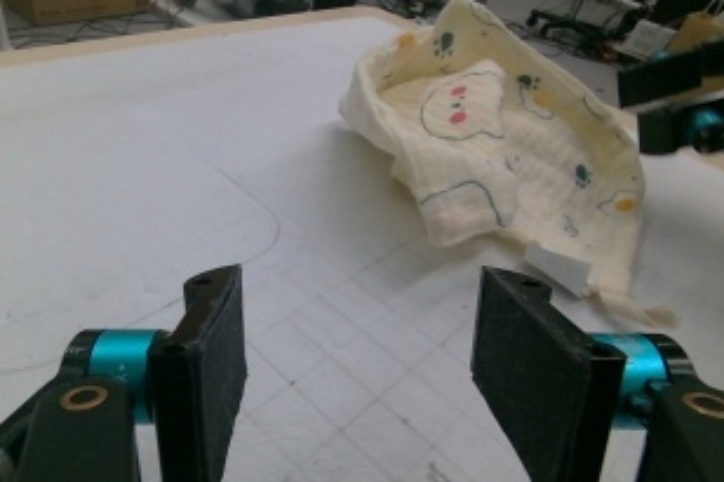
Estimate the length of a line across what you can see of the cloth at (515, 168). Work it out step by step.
True span ≈ 18.8 cm
Edges: (419, 31), (616, 310)
Apparent span = √((616 − 419)² + (310 − 31)²) = 342 px
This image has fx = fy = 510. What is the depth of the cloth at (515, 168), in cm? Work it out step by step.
Depth = focal length × true span ÷ apparent span = 510 × 18.8 ÷ 342 = 28.0 cm
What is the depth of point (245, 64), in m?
0.382
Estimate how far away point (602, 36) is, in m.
2.962
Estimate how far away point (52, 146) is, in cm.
26.2
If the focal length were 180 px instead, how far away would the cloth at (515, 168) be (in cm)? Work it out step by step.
Depth = focal length × true span ÷ apparent span = 180 × 18.8 ÷ 342 = 9.9 cm
